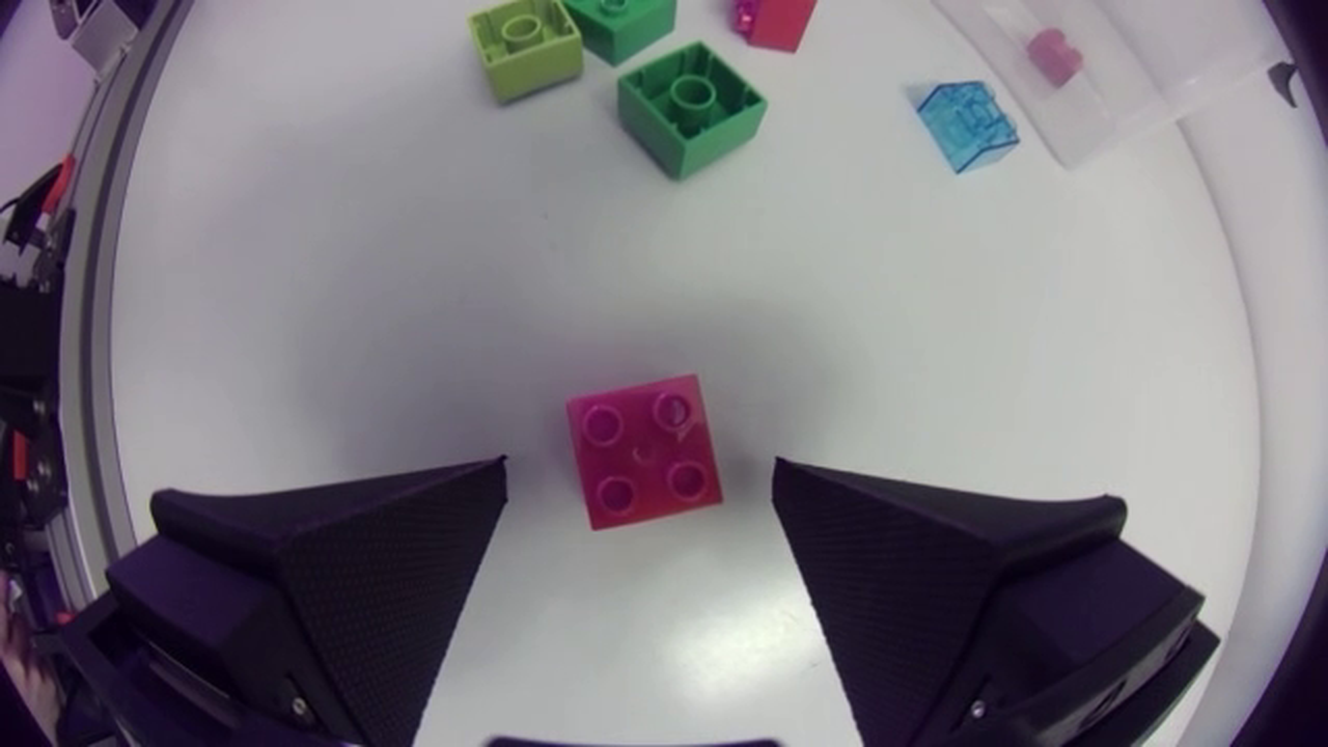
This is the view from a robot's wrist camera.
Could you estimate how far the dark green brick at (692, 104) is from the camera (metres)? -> The depth of the dark green brick at (692, 104) is 0.130 metres.
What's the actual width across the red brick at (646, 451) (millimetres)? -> The real width of the red brick at (646, 451) is roughly 32 millimetres.
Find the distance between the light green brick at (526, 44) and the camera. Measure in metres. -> The light green brick at (526, 44) lies at roughly 0.127 metres from the camera.
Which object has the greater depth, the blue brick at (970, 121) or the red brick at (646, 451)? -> Given the blue brick at (970, 121) and the red brick at (646, 451), the farther one from the lens is the blue brick.
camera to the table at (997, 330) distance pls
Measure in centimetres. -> Relative to the camera, the table at (997, 330) sits at a depth of 13.6 centimetres.
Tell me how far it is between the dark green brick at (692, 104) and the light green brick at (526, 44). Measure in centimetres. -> Straight-line distance, the dark green brick at (692, 104) to the light green brick at (526, 44): 5.9 centimetres.
